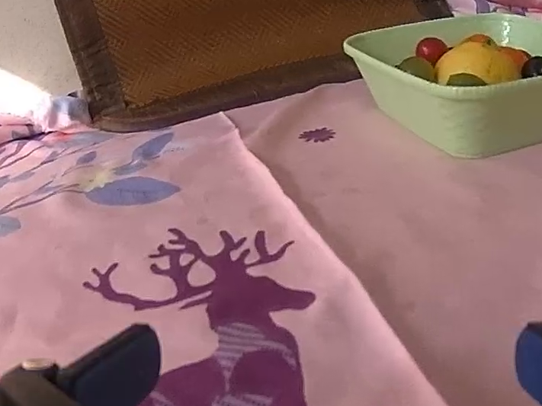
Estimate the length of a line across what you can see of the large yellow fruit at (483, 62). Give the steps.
True size ~ 5.1 cm
Opposite edges: (437, 63), (513, 62)
Size in the image = sqrt((513 - 437)**2 + (63 - 62)**2) = 76 px
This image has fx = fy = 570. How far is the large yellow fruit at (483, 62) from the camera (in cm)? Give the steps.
Depth = focal length * true size / size in the image = 570 * 5.1 / 76 = 38.2 cm
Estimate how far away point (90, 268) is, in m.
0.287
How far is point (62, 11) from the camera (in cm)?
47.3
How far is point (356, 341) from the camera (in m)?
0.227
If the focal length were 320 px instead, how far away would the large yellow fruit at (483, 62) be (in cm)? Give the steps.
Depth = focal length * true size / size in the image = 320 * 5.1 / 76 = 21.5 cm
